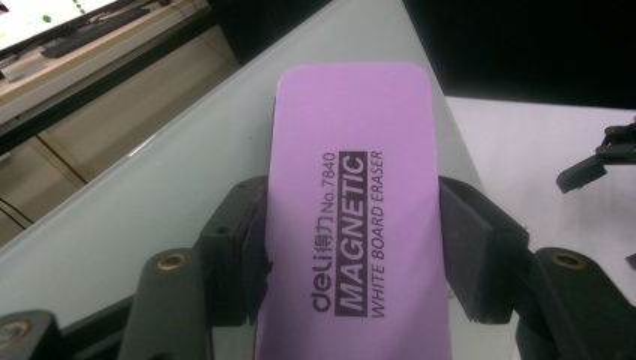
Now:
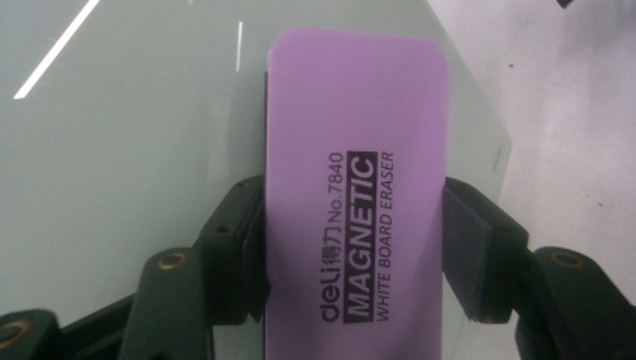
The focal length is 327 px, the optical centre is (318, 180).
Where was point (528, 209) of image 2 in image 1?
hidden
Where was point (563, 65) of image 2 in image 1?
[562, 235]
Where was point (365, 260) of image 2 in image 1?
moved
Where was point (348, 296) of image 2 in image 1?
moved
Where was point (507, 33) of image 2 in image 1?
[521, 200]
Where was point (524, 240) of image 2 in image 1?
on the gripper
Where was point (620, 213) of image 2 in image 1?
out of view
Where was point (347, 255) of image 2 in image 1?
moved
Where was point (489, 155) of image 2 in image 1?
hidden
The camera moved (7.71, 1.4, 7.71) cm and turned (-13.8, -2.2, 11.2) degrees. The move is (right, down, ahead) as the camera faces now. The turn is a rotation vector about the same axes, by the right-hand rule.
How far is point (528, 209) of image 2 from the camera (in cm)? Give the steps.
Match in image 1: hidden, so can't triangulate
Depth by eye ~ 20.6 cm
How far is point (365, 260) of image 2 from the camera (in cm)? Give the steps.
Match in image 1: it moved, so can't triangulate
Depth by eye ~ 8.1 cm
